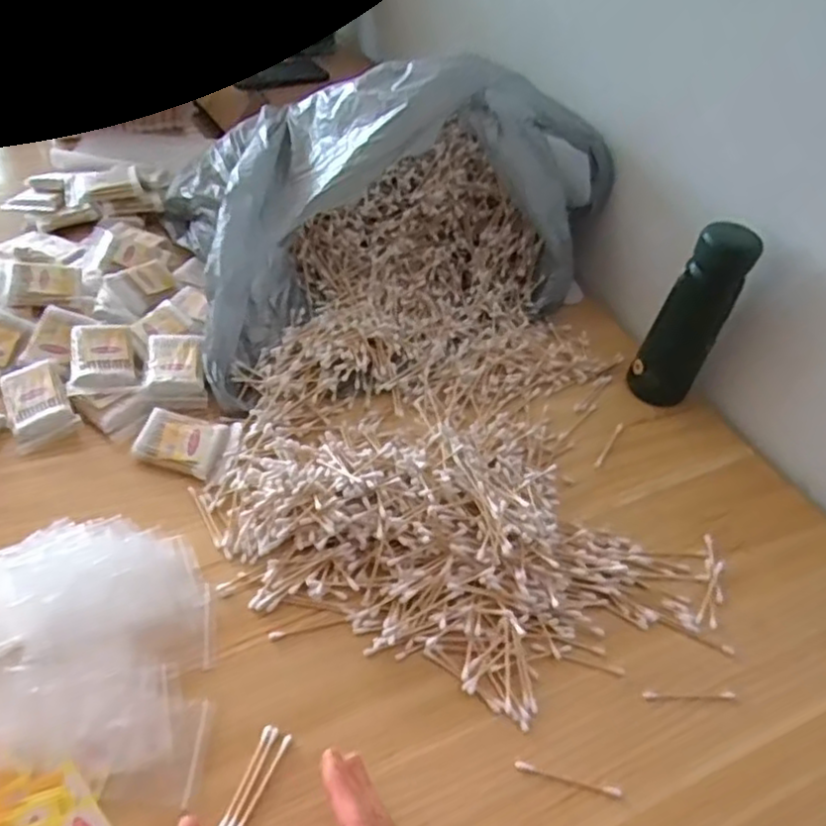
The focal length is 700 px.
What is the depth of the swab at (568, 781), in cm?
46.7
